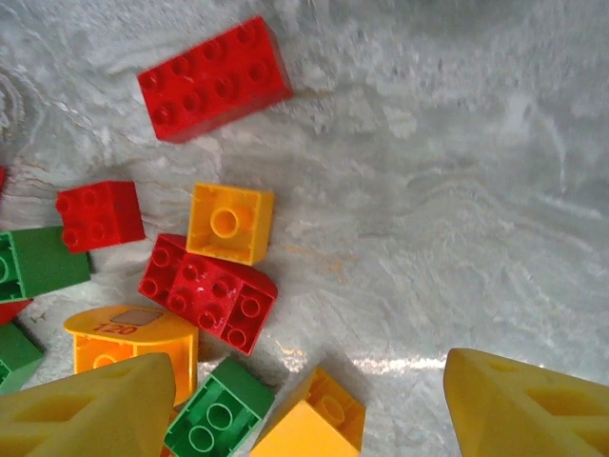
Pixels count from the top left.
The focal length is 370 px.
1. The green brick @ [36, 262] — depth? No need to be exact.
I'd say 172mm.
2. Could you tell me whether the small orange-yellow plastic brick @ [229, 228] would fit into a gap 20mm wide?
No.
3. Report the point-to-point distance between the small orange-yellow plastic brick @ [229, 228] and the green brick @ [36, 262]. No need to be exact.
My estimate is 94mm.
